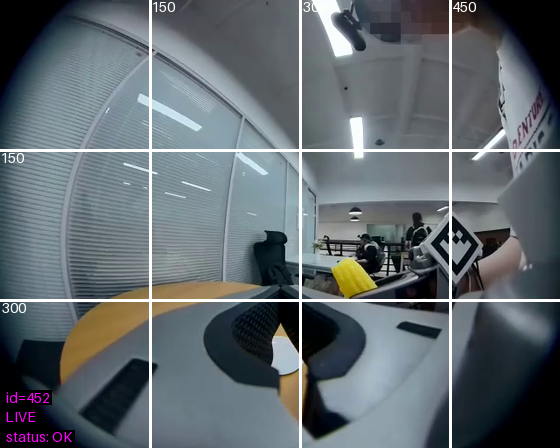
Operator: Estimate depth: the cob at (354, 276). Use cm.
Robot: About 16.9 cm
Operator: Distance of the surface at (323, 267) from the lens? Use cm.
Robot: About 149.5 cm
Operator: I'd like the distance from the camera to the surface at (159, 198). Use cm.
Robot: About 63.9 cm
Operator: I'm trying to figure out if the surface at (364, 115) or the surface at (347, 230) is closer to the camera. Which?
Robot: The surface at (364, 115)
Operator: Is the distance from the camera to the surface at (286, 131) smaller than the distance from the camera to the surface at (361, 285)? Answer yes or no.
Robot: No
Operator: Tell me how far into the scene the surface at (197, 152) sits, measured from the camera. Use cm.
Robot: About 83.4 cm
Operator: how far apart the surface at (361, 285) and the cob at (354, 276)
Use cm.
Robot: About 1.6 cm
